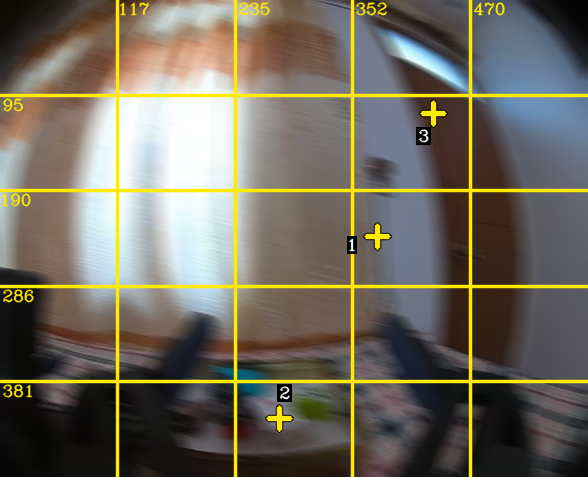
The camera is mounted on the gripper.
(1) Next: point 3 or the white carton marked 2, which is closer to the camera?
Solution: the white carton marked 2
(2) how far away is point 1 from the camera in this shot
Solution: 59.2 centimetres
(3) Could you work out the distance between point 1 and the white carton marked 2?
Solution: 51.6 centimetres
